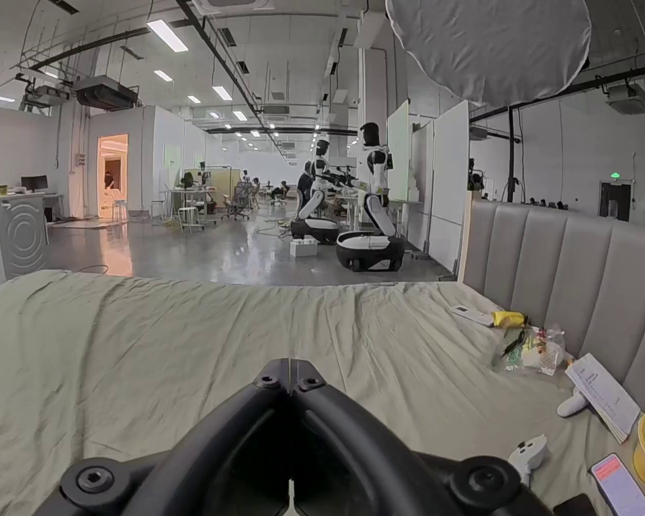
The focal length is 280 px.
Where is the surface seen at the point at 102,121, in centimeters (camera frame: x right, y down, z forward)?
(-564.5, -351.3, 527.5)

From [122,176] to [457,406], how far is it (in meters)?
7.837

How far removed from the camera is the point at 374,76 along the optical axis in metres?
5.312

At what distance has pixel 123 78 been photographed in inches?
197.65

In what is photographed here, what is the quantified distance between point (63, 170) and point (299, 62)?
22.380ft

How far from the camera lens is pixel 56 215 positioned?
16.134 ft

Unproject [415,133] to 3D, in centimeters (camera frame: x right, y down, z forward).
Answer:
(141.2, -180.7, 380.6)

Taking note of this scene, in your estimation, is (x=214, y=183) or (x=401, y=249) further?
(x=214, y=183)

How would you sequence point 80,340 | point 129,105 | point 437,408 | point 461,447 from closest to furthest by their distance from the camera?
point 461,447 → point 437,408 → point 80,340 → point 129,105

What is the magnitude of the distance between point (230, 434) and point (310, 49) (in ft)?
25.597

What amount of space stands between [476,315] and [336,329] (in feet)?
1.440

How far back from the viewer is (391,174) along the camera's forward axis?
153.71 inches

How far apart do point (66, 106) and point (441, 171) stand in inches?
334.08

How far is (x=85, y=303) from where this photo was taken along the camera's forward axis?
2.234 ft

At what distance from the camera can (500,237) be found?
849mm

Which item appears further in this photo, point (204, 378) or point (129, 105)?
point (129, 105)

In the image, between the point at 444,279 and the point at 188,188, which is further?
the point at 188,188

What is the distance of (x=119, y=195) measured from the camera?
579.0 centimetres

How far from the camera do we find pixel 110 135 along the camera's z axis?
5401 millimetres

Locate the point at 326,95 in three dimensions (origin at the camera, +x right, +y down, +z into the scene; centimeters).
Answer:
(18.3, -445.8, 701.1)

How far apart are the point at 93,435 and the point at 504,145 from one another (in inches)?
365.79

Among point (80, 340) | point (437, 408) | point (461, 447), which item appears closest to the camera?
point (461, 447)

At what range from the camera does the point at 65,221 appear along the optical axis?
16.626ft
